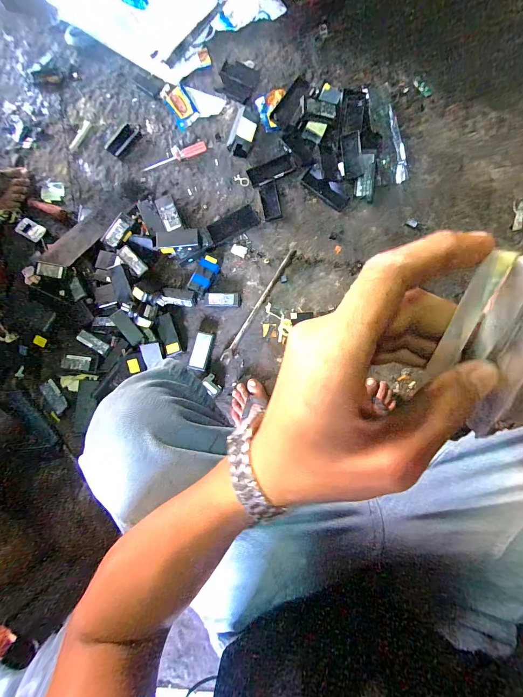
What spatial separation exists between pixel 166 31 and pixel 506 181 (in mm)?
997

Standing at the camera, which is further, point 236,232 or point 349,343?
point 236,232

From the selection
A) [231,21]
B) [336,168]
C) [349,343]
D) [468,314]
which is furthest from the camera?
[231,21]

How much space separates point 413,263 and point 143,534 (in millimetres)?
260

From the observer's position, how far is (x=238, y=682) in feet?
1.07

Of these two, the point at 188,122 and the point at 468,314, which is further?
the point at 188,122

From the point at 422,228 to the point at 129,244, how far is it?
0.73 meters

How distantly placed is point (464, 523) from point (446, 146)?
86.1cm

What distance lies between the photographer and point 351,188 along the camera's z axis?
0.77 metres

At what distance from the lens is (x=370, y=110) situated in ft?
2.54

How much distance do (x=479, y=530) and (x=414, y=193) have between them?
0.75 m

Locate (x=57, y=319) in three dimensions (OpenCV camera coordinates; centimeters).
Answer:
(-53.2, -7.7, 79.5)

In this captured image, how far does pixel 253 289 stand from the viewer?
76.8 cm

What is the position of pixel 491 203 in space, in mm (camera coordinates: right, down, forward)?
(562, -353, 743)

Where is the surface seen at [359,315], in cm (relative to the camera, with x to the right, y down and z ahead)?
(3.9, -1.3, 12.1)

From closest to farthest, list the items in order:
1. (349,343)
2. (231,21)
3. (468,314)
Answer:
(349,343)
(468,314)
(231,21)

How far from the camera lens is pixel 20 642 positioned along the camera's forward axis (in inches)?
17.96

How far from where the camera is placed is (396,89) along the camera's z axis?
31.93 inches

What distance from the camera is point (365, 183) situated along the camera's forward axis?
2.493 feet

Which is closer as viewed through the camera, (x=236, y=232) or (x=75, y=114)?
(x=236, y=232)

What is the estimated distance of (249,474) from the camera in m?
0.17

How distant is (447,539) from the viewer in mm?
320

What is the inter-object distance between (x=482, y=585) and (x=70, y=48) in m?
1.47
